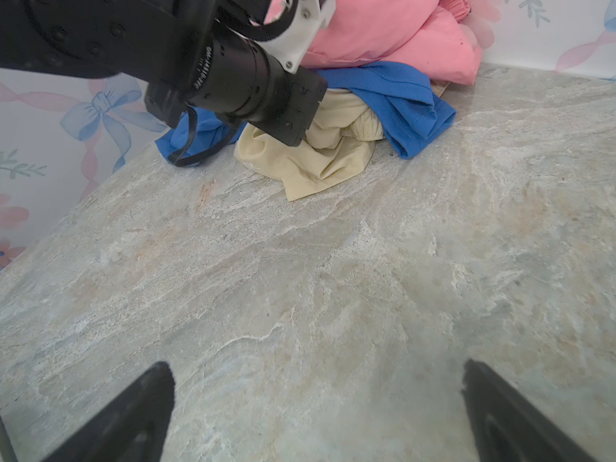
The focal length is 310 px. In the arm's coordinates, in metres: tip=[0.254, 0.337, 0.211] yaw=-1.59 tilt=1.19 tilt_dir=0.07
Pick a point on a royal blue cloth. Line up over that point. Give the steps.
Royal blue cloth: pixel (413, 114)
Where the gripper would land: (372, 442)
Gap right in the image ≈ 0.090 m
Gap up in the image ≈ 0.296 m
Image right, in the arm's axes = (cos(yaw), sin(yaw)) = (cos(-1.59), sin(-1.59)) = (-0.019, -1.000)
Image up, in the arm's axes = (-sin(yaw), cos(yaw)) = (1.000, -0.019)
Move = gap right * image right + gap up * image up = 0.090 * (-0.019, -1.000) + 0.296 * (1.000, -0.019) = (0.294, -0.096) m
Goal = tip + move = (0.254, 0.337) + (0.294, -0.096) = (0.548, 0.241) m
Length of the move = sqrt(0.294^2 + (-0.096)^2) = 0.309 m
Lined up before the move (within 0.02 m)? 0.309 >= 0.02, so no
